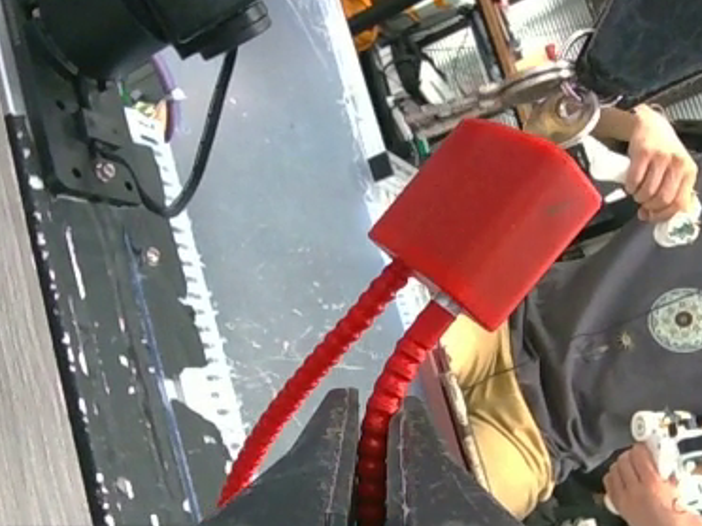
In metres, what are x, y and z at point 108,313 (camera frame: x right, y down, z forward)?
(-0.130, 0.028, 0.399)

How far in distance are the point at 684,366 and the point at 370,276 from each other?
23.49 inches

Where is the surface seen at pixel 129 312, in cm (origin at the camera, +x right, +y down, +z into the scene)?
(-12.3, 2.8, 41.3)

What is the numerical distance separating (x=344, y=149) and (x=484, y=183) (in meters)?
0.697

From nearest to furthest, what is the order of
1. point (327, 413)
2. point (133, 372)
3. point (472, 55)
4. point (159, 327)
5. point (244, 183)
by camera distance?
1. point (327, 413)
2. point (133, 372)
3. point (159, 327)
4. point (244, 183)
5. point (472, 55)

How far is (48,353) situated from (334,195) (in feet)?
1.392

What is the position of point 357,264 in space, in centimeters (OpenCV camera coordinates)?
(0.7, 0.3, 72.8)

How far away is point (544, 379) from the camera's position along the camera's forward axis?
1137 mm

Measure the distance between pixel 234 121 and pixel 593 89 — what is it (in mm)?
494

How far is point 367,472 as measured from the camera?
0.113 metres

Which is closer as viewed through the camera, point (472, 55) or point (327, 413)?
point (327, 413)

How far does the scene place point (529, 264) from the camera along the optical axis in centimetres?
12.3

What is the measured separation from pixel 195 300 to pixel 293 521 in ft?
1.312

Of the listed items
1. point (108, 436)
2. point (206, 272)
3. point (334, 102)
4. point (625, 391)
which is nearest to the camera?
point (108, 436)

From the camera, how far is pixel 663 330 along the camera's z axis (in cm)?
109.1

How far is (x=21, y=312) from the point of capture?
34.8cm

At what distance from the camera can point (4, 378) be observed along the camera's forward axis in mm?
326

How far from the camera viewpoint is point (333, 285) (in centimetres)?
66.2

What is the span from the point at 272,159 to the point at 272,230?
0.079 metres

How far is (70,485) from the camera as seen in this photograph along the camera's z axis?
1.097ft

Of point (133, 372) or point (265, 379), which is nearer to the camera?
point (133, 372)

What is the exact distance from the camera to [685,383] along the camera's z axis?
107.9cm
